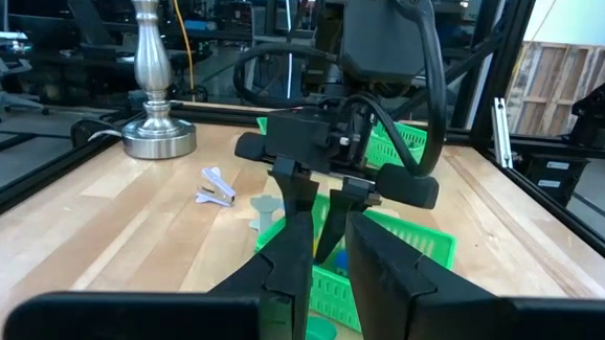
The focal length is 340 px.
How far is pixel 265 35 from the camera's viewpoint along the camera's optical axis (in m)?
1.421

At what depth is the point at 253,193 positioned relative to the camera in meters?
0.493

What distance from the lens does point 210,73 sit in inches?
137.58

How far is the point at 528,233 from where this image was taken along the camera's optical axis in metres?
0.453

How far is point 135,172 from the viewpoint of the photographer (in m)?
0.519

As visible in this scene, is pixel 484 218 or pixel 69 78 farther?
pixel 69 78

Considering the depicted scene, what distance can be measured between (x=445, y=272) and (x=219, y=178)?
1.333 feet

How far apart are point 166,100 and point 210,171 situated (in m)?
0.221

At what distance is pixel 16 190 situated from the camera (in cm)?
41.4

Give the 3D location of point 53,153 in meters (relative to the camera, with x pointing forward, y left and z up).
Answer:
(2.518, 1.895, 0.128)

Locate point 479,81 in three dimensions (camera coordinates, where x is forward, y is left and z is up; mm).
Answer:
(758, -395, 199)

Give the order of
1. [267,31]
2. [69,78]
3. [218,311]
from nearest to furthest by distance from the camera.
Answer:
[218,311]
[267,31]
[69,78]

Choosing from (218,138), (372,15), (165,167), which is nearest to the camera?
(372,15)

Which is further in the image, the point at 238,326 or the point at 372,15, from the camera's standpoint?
the point at 372,15

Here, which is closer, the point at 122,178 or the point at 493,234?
the point at 493,234

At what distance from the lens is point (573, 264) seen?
1.310 ft

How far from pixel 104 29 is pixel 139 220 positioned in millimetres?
2397

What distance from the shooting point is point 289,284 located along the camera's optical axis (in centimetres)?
6.1

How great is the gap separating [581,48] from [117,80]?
14.112 feet

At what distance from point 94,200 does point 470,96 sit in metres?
0.791

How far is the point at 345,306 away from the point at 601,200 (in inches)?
129.71

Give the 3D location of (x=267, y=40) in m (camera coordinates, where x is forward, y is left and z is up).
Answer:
(1.388, 0.145, 0.535)

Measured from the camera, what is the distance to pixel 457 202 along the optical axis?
51.9 centimetres
